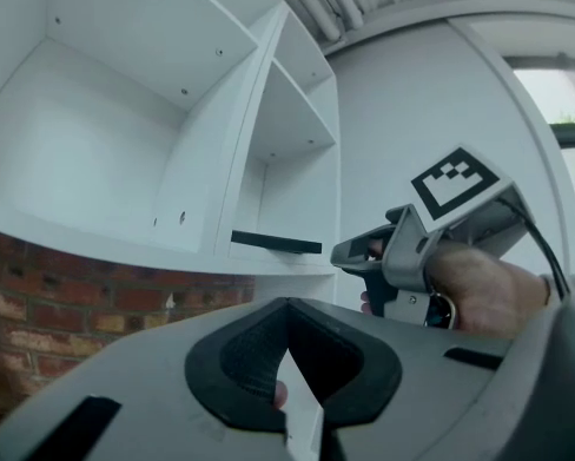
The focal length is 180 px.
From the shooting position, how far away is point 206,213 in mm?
146

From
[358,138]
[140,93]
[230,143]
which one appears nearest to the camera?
[230,143]

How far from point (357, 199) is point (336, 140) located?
0.347m

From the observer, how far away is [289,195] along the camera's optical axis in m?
0.471

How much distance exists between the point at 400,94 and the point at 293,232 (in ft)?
2.865

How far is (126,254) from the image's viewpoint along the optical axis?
0.302 ft

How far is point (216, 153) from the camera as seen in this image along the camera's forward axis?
0.540 ft

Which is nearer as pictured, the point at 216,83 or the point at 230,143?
the point at 230,143

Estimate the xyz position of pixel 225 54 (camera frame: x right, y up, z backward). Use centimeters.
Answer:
(-9.7, 27.8, -19.6)

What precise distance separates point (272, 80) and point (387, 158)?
0.600 meters

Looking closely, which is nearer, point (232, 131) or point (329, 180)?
point (232, 131)

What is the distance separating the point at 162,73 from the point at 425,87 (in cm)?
103.9

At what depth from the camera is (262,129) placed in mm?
385

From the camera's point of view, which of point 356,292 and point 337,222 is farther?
point 356,292

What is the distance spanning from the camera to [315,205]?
417 mm

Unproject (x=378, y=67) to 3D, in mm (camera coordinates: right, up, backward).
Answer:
(543, 927, -723)

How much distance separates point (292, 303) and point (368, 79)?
3.915 ft

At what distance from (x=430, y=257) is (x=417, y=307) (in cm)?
3.3

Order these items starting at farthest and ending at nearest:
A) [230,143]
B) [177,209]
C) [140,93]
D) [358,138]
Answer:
1. [358,138]
2. [140,93]
3. [177,209]
4. [230,143]

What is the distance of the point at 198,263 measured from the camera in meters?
0.135

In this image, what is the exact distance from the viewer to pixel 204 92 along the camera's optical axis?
0.890 feet

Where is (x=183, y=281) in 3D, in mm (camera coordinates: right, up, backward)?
(-255, -129, -394)

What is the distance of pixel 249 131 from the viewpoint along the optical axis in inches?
7.02
